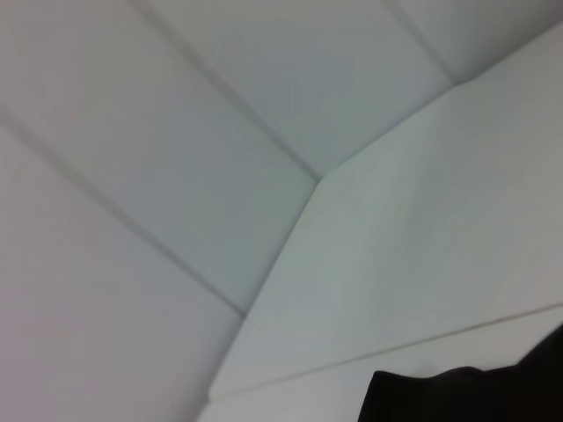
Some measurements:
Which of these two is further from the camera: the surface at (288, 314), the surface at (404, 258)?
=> The surface at (288, 314).
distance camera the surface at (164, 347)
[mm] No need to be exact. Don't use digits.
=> Nine hundred thirteen millimetres.
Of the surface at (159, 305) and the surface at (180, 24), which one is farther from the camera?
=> The surface at (180, 24).
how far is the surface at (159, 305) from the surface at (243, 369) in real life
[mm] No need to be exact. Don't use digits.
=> One hundred ninety-three millimetres.
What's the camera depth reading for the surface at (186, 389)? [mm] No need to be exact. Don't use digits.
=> Nine hundred eleven millimetres.
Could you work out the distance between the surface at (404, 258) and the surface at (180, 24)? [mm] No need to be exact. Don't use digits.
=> Six hundred ninety-five millimetres.
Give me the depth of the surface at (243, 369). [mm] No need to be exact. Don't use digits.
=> Eight hundred fifty-two millimetres.
